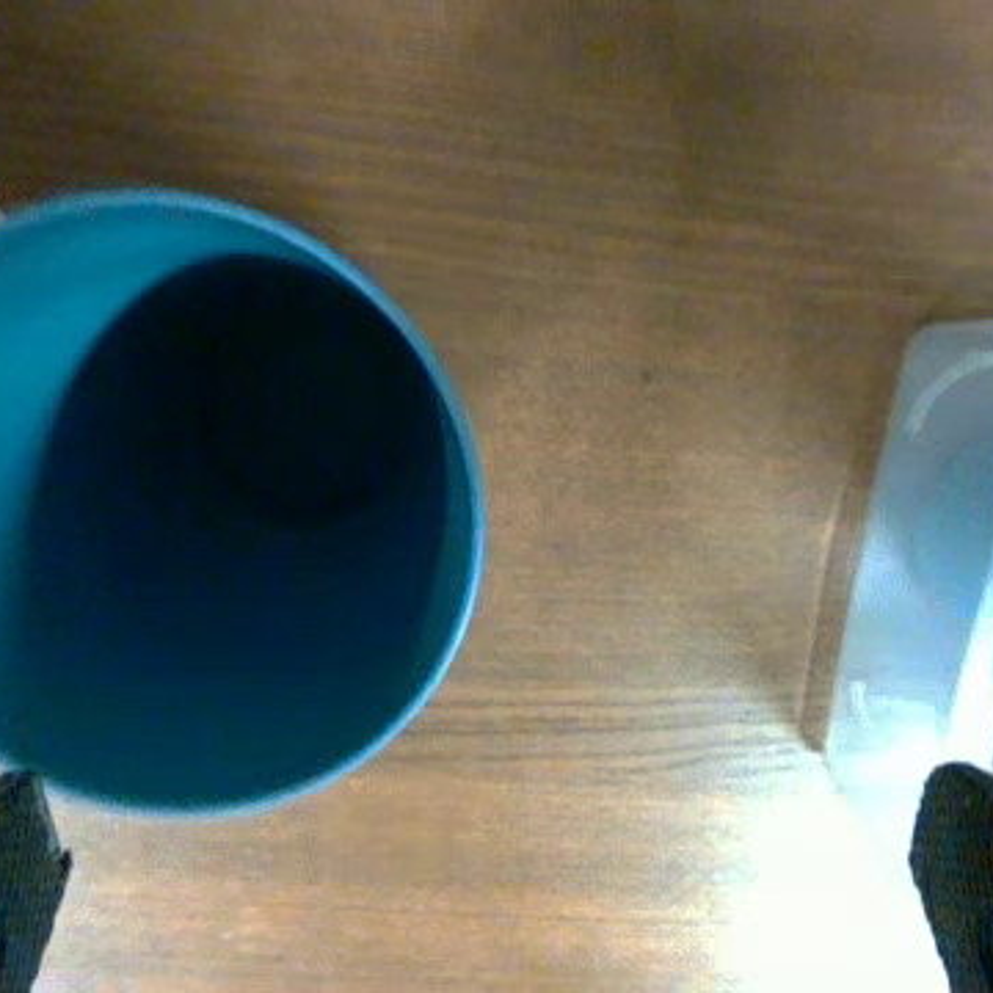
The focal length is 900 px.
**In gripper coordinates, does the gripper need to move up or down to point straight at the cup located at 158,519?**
Down

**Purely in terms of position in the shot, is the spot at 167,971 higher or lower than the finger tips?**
Lower

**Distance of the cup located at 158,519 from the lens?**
22.8 centimeters

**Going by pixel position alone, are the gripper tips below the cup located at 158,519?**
Yes

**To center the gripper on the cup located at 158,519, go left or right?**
Left

